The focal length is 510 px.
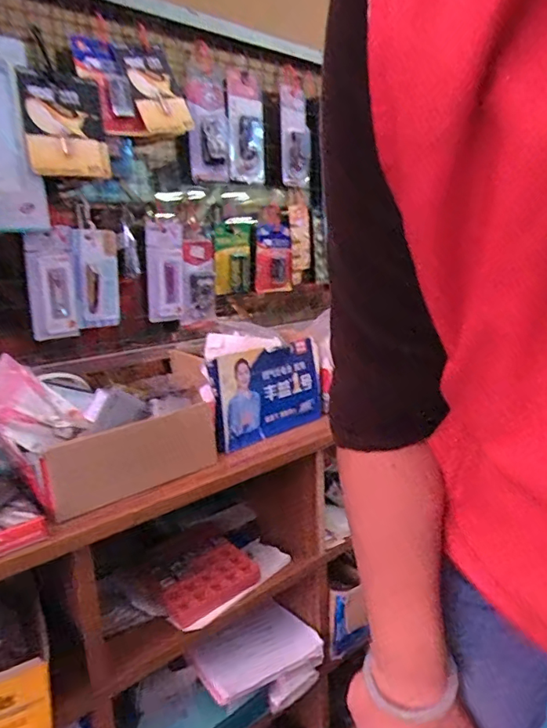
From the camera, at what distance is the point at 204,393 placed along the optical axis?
0.71 m

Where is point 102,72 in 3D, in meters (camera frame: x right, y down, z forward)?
(-0.211, -0.360, 0.624)

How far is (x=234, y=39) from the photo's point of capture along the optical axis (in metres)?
0.82

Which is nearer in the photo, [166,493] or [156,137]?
[166,493]

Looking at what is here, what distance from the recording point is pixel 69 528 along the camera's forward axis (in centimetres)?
54.3

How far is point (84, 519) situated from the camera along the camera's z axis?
1.849 feet

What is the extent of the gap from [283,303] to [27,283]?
1.527ft

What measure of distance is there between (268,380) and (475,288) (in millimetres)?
618

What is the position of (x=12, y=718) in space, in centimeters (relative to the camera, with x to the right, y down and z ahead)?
(-26.4, 35.8, 51.1)

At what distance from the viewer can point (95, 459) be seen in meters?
0.65

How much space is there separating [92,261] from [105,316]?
0.249 ft

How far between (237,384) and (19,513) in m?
0.33

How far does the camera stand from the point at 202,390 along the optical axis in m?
0.71

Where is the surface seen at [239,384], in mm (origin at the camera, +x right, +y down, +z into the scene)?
(-51, 31, 755)

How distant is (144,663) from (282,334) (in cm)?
54.2

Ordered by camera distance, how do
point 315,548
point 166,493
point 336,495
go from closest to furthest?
point 166,493 → point 315,548 → point 336,495

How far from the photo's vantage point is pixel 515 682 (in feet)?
1.48

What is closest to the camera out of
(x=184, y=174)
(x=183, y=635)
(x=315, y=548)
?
(x=183, y=635)

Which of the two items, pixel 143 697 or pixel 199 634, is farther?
pixel 143 697

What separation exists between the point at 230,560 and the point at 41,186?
1.959 ft

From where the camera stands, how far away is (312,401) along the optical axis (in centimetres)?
86.1

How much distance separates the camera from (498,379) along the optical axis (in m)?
0.20

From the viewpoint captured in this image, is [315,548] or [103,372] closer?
[103,372]
